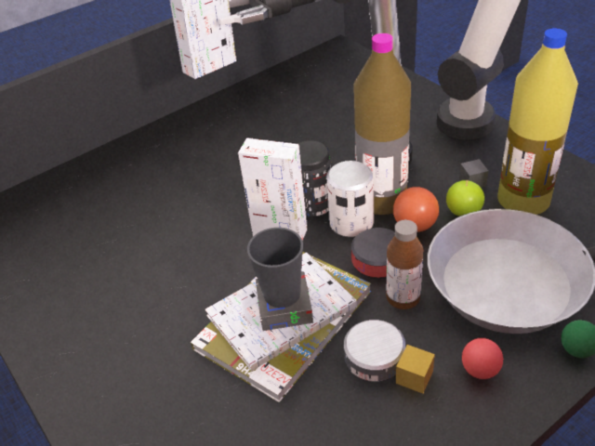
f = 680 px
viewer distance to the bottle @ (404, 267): 95.6 cm
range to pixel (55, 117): 130.0 cm
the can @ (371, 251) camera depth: 106.4 cm
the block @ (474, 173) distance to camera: 118.0 cm
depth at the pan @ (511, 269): 105.3 cm
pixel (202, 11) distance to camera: 111.8 cm
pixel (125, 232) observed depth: 119.4 cm
